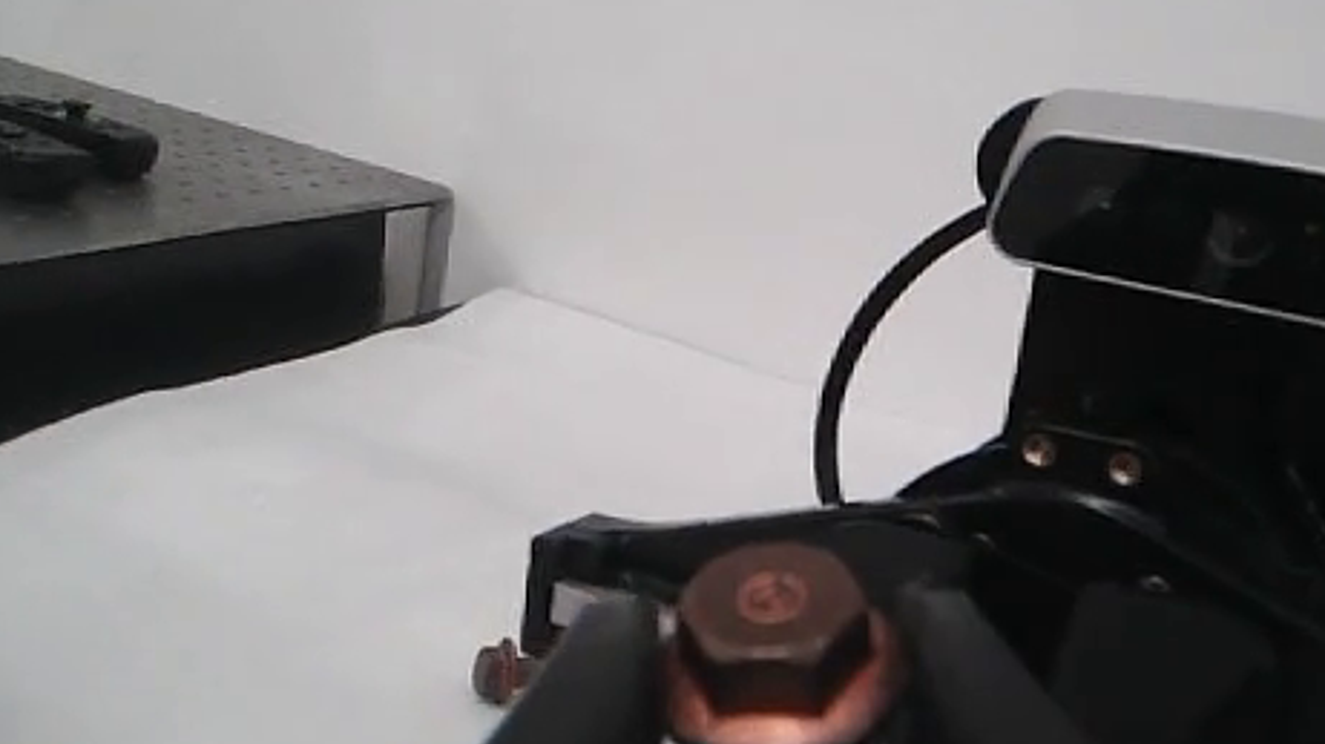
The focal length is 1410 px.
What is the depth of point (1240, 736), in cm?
18.0
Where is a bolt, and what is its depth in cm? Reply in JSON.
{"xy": [774, 639], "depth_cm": 10.9}
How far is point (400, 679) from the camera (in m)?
0.44
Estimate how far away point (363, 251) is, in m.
0.81
